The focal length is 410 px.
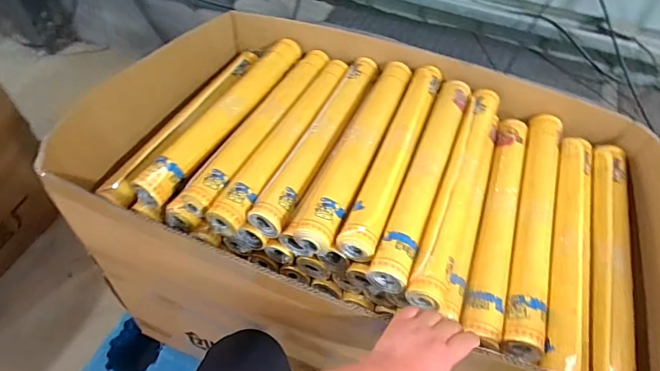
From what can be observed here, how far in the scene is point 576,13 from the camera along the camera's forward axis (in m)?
1.201

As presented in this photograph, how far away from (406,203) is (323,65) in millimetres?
429

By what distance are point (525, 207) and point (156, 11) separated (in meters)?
1.652

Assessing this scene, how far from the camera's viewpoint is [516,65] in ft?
4.522

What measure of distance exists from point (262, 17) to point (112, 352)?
36.36 inches

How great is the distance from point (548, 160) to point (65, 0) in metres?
2.264

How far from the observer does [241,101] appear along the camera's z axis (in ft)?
2.860

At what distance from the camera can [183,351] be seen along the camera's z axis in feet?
3.328

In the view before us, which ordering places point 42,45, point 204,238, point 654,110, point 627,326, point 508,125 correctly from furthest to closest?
point 42,45, point 654,110, point 508,125, point 204,238, point 627,326

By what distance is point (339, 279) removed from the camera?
2.337 feet

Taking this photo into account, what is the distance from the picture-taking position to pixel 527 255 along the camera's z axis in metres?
0.683

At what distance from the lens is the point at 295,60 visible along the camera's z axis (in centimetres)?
96.4

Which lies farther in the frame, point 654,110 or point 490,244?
point 654,110

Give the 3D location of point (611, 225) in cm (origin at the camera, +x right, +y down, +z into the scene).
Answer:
(47.9, 6.8, 69.5)

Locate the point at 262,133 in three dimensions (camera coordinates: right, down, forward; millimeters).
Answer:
(-132, -101, 798)

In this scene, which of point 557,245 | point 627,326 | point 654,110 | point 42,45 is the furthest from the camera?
point 42,45

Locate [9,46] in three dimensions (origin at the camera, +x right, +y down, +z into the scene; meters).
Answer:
(-1.242, -0.537, 1.587)

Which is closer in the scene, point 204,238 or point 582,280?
point 582,280

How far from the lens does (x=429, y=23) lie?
152.3 cm

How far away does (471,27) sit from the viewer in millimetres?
1471

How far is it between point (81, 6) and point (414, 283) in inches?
80.47

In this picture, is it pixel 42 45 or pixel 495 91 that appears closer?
pixel 495 91

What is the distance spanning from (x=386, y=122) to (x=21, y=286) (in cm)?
118.7
